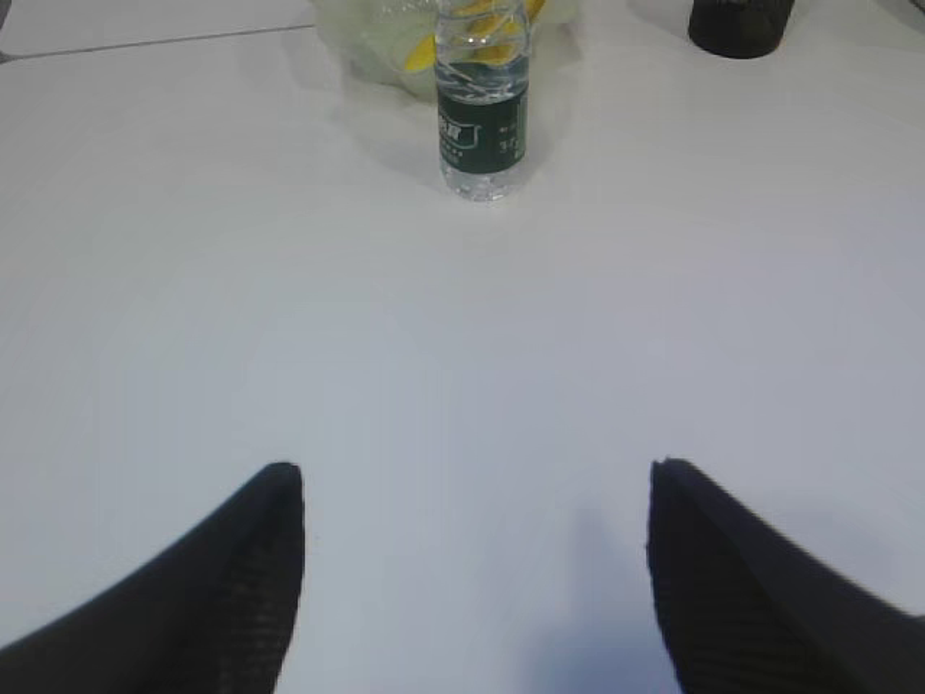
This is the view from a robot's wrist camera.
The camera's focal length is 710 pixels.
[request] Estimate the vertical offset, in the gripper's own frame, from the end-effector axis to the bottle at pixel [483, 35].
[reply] 80 millimetres up
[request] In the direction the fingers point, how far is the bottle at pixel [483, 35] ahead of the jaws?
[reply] 339 millimetres
